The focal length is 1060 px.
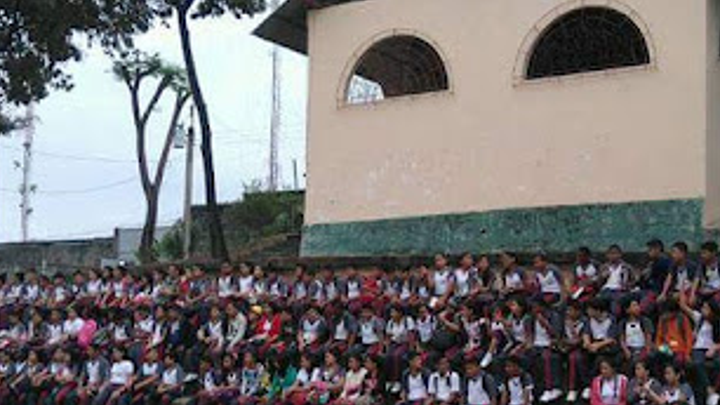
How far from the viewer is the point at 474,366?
1005 centimetres

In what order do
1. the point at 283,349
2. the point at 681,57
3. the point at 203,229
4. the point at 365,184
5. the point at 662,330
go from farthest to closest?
the point at 203,229 → the point at 365,184 → the point at 681,57 → the point at 283,349 → the point at 662,330

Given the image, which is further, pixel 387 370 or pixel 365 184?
pixel 365 184

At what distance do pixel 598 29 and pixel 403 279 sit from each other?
17.8ft

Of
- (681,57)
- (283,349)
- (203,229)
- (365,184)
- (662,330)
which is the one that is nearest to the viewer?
(662,330)

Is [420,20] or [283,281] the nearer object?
[283,281]

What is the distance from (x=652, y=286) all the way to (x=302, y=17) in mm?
9655

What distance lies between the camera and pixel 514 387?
32.3 ft

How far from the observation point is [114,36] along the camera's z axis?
22.7 m

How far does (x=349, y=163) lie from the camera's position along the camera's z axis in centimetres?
1792

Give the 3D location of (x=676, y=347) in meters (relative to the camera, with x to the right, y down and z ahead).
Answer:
(2.99, 1.36, 9.82)

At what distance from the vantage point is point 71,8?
22109 mm

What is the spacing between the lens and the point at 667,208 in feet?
48.8

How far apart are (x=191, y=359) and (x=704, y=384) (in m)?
6.51

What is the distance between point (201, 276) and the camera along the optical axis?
15.8m

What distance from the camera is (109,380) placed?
1320 centimetres

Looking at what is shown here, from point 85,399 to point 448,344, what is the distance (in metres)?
4.83

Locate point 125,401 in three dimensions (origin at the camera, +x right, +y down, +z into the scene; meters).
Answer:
(-2.81, 2.39, 12.64)

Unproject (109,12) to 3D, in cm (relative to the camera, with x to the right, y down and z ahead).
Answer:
(-511, -385, 2205)

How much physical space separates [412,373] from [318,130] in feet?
27.4

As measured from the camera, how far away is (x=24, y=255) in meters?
36.5

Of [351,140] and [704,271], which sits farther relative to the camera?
[351,140]

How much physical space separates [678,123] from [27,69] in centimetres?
1490
